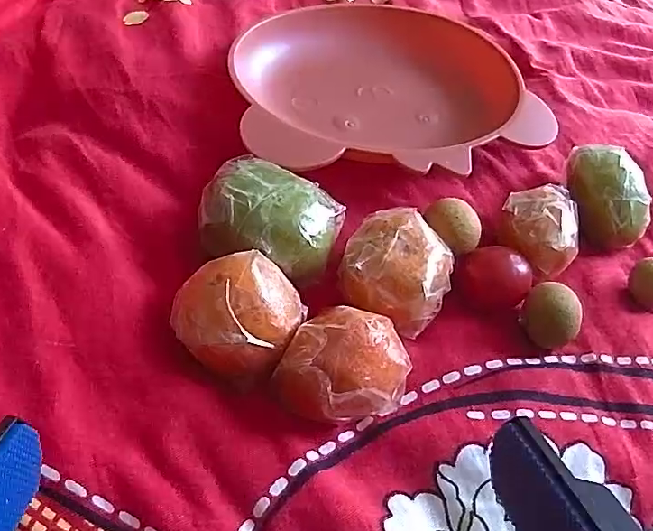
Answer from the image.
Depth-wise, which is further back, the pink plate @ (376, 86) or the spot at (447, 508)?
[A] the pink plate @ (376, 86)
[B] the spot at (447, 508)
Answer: A
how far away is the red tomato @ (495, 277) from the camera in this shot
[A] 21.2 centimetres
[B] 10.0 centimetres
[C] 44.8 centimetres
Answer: A
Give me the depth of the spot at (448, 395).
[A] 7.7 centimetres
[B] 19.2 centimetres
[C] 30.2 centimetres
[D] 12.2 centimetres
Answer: B
